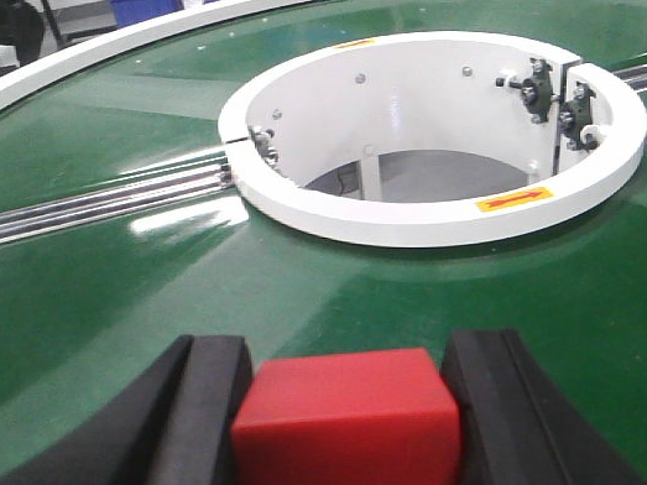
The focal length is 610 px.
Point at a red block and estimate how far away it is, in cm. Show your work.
Pixel: (344, 450)
Opposite edges: (234, 446), (460, 446)
Size in the image = 460 − 234 = 226 px
Actual size ≈ 3.6 cm
Distance = focal length × actual size ÷ size in the image = 610 × 3.6 ÷ 226 = 9.7 cm
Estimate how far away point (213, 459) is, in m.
0.088
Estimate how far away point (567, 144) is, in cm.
96.4
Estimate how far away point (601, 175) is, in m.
0.680
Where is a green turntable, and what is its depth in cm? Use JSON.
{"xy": [585, 321], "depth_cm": 55.1}
